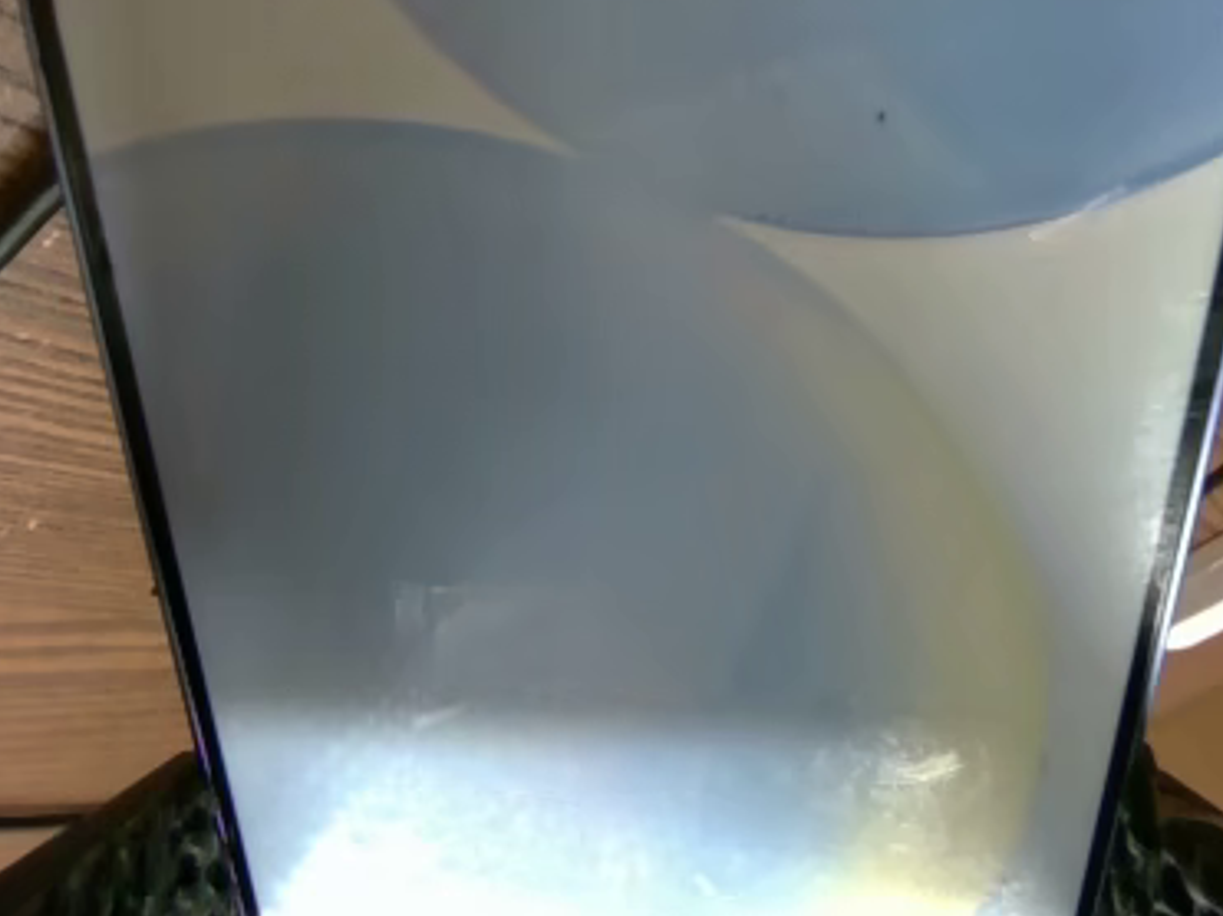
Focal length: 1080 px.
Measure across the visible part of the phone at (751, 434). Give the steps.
Real span ~ 7.3 cm
Endpoints: (123, 434), (1208, 434)
Span in pixels = 1208 - 123 = 1085 px
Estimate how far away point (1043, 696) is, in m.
0.080
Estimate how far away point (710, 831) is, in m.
0.086
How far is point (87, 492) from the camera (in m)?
0.180
